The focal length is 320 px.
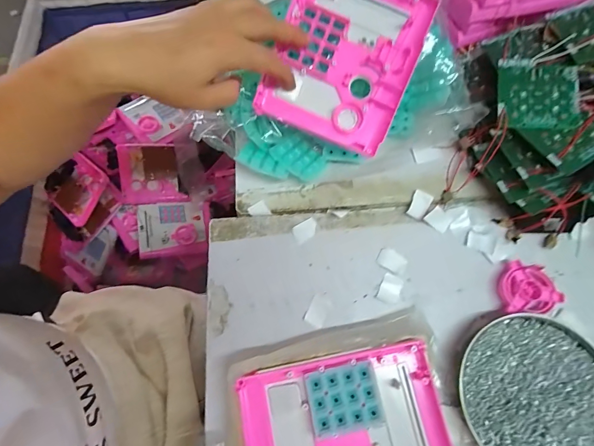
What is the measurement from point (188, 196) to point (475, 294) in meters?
0.640

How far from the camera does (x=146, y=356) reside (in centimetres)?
39.0

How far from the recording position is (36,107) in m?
0.262

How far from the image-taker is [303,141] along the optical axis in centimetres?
36.5

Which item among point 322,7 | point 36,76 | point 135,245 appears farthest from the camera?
point 135,245

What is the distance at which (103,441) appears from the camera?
24.2 cm

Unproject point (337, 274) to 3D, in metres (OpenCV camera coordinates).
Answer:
(0.043, 0.055, 0.342)

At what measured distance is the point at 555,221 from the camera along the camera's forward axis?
32.8cm

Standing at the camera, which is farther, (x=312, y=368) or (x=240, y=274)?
(x=240, y=274)

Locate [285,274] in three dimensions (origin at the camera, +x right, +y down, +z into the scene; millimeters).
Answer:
(-12, 56, 345)

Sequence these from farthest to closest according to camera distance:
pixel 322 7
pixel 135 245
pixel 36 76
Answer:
1. pixel 135 245
2. pixel 322 7
3. pixel 36 76

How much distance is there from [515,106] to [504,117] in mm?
16

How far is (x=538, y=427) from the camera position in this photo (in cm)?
28.3

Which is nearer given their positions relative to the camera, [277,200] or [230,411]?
[230,411]

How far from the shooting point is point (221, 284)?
34.2cm

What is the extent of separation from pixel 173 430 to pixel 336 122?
37.4cm

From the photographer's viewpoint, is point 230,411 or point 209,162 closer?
point 230,411

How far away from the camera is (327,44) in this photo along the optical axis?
31.8cm

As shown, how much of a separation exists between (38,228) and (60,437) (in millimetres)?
778

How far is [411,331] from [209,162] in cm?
62.3

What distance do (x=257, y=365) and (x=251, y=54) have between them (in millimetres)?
269

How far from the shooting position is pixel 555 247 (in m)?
0.338

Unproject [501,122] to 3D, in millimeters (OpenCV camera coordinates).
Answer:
(206, -101, 321)
